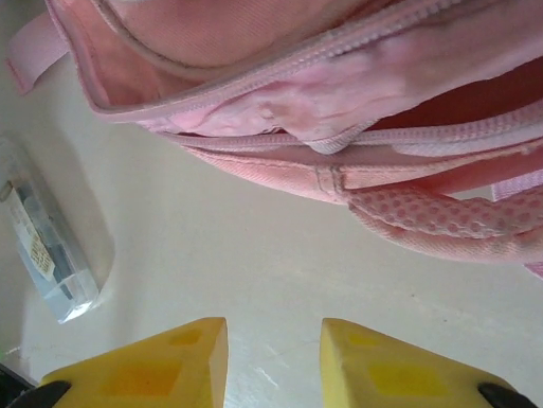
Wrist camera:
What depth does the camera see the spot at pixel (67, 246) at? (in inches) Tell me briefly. Maybe 10.8 in.
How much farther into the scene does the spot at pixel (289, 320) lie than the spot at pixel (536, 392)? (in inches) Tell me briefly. It's 2.0 in deeper.
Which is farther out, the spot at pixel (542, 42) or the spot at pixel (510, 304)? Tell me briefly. It's the spot at pixel (510, 304).
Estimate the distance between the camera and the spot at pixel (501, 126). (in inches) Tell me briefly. Roughly 3.7 in from the viewpoint.
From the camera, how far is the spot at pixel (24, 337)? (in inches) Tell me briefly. I'd say 13.8 in.
